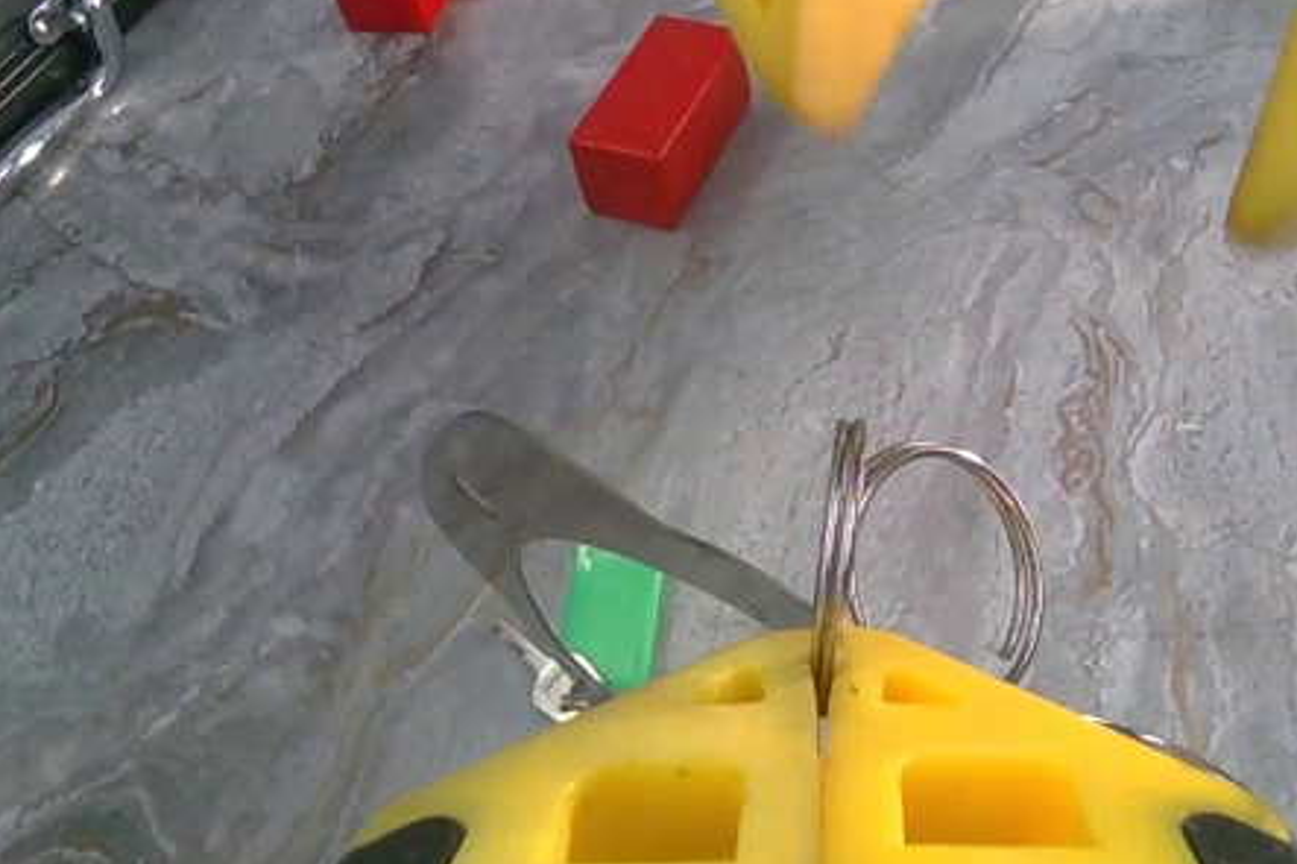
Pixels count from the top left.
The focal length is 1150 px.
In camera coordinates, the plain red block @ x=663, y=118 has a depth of 13 inches.
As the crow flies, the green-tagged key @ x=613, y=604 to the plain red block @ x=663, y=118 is 5 inches.
